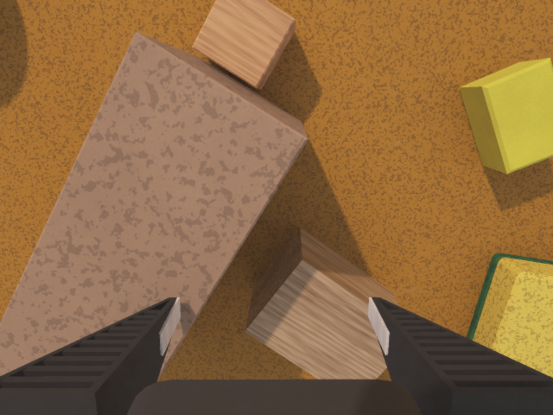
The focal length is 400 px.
[request] Left/right offset of the block at pixel [318, 311] with respect to the end effector (centimetres)?
[reply] right by 2.0
[request] Closer to the jaws, the block at pixel [512, 115] or is it the box at pixel [150, 201]?
[reply] box
[request] Project the fingertip-to-block at pixel [318, 311] vector onto the approach axis: how long is it (centimetres)?
[reply] 4.5
[request] From the camera's perspective on the wrist, up or down to point at point [73, 25]?
[reply] up
[request] State the lateral offset of the cube at pixel [245, 37] with respect to the gripper tips. Report lengths in centimetres.
[reply] left by 1.2
[request] Point [73, 25], left or right of the fingertips, and how much (centimetres)?
[reply] left by 10.0
